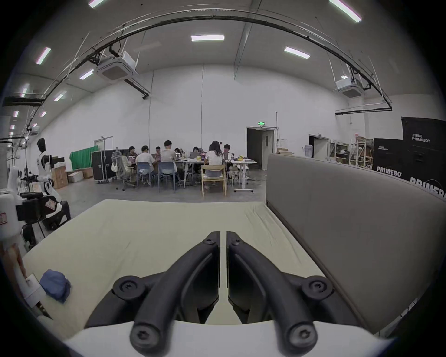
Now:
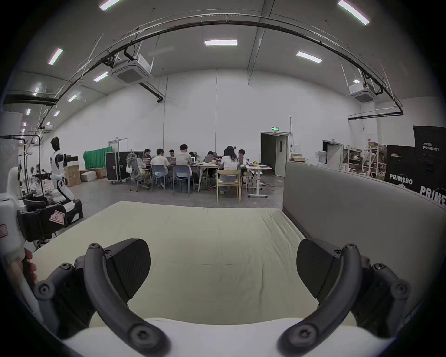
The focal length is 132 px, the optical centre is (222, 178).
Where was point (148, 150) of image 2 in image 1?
[133, 148]
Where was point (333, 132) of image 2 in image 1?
[319, 127]
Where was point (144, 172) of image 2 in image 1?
[130, 170]
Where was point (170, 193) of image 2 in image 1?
[155, 191]
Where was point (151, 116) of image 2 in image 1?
[137, 113]
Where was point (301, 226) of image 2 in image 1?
[283, 218]
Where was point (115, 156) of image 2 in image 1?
[100, 155]
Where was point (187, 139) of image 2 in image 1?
[172, 136]
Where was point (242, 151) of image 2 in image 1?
[228, 146]
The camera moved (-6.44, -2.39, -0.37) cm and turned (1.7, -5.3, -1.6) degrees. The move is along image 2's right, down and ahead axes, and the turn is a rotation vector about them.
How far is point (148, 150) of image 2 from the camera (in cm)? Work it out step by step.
Same point in image 1: (133, 148)
Lens distortion: too large to triangulate
Depth by eye ≈ 463.3 cm
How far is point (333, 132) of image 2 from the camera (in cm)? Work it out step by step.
Same point in image 1: (319, 127)
Lens distortion: too large to triangulate
Depth by eye ≈ 558.5 cm
